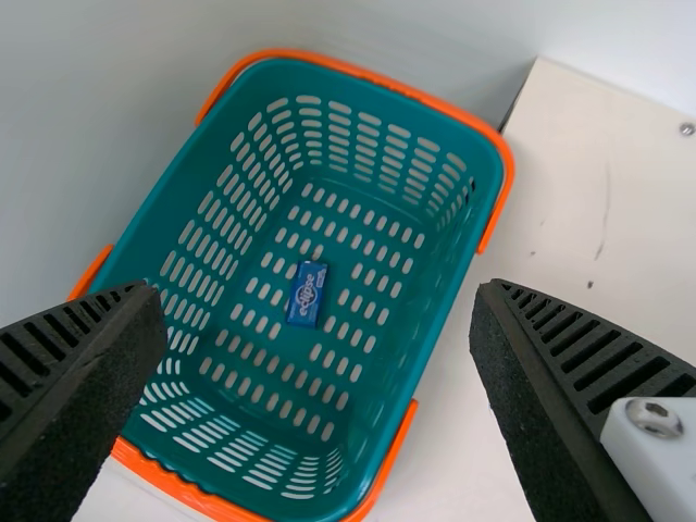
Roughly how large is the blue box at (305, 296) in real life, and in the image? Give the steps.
True span ≈ 7.7 cm
Edges: (300, 326), (312, 261)
Span in pixels = sqrt((312 - 300)^2 + (326 - 261)^2) = 66 px
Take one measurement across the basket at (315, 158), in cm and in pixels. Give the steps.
True span ≈ 38.7 cm
Edges: (181, 500), (364, 70)
Span in pixels = sqrt((364 - 181)^2 + (500 - 70)^2) = 467 px
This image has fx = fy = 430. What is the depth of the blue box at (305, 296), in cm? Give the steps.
Distance from the camera = focal length * true span / span in pixels = 430 * 7.7 / 66 = 50.2 cm
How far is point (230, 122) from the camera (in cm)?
39.0
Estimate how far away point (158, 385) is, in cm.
42.2
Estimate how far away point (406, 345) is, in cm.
36.0
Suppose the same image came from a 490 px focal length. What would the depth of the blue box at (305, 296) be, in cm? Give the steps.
Distance from the camera = focal length * true span / span in pixels = 490 * 7.7 / 66 = 57.2 cm
